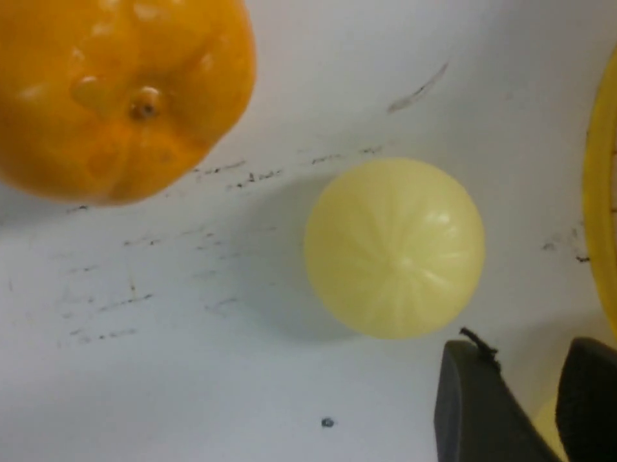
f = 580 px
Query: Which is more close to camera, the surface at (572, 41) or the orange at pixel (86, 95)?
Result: The orange at pixel (86, 95).
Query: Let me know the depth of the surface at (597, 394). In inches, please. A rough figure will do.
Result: 4 in.
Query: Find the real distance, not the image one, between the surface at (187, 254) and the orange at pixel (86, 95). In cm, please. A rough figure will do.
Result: 8 cm.
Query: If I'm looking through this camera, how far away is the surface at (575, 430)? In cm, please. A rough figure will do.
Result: 11 cm.
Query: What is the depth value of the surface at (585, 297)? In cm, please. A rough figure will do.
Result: 20 cm.
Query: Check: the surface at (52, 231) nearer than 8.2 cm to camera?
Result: No.
